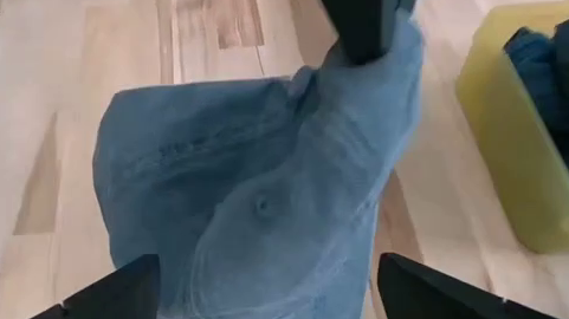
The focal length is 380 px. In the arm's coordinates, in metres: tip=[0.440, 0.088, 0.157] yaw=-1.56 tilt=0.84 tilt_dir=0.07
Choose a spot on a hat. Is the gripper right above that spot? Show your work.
Hat: at (257, 236)
Spot straight below the gripper: (276, 287)
Gap right in the picture ≈ -0.006 m
Gap up in the picture ≈ 0.015 m
Picture right, in the arm's axes = (cos(yaw), sin(yaw)) = (cos(-1.56), sin(-1.56)) = (0.011, -1.000)
Picture up, in the arm's axes = (-sin(yaw), cos(yaw)) = (1.000, 0.011)
Move = gap right × picture right + gap up × picture up = -0.006 × (0.011, -1.000) + 0.015 × (1.000, 0.011) = (0.015, 0.006) m
Goal = tip + move = (0.440, 0.088) + (0.015, 0.006) = (0.455, 0.094) m
Distance to move = √(0.015² + 0.006²) = 0.016 m
Lined up (within 0.02 m)? 0.016 < 0.02, so yes
